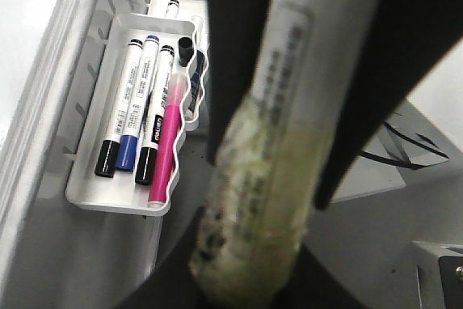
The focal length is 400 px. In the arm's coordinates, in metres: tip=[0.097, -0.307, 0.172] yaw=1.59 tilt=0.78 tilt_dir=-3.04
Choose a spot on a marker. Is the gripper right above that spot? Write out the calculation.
Marker: at (104, 169)
Where the gripper would land: (237, 238)
Gap right in the picture: about -0.130 m
Gap up in the picture: about 0.089 m
Picture right, in the arm's axes = (cos(yaw), sin(yaw)) = (cos(1.59), sin(1.59)) = (-0.019, 1.000)
Picture up, in the arm's axes = (-sin(yaw), cos(yaw)) = (-1.000, -0.019)
Move = gap right * picture right + gap up * picture up = -0.130 * (-0.019, 1.000) + 0.089 * (-1.000, -0.019) = (-0.087, -0.132) m
New position = tip + move = (0.097, -0.307) + (-0.087, -0.132) = (0.010, -0.439) m
Length of the move = sqrt((-0.087)^2 + (-0.132)^2) = 0.158 m
Lined up (within 0.02 m)? 0.158 >= 0.02, so no
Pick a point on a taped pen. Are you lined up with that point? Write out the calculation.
Taped pen: at (153, 124)
Where the gripper would land: (237, 238)
Gap right in the picture: about -0.092 m
Gap up in the picture: about 0.131 m
Picture right, in the arm's axes = (cos(yaw), sin(yaw)) = (cos(1.59), sin(1.59)) = (-0.019, 1.000)
Picture up, in the arm's axes = (-sin(yaw), cos(yaw)) = (-1.000, -0.019)
Move = gap right * picture right + gap up * picture up = -0.092 * (-0.019, 1.000) + 0.131 * (-1.000, -0.019) = (-0.129, -0.094) m
New position = tip + move = (0.097, -0.307) + (-0.129, -0.094) = (-0.032, -0.401) m
Length of the move = sqrt((-0.129)^2 + (-0.094)^2) = 0.160 m
Lined up (within 0.02 m)? 0.160 >= 0.02, so no
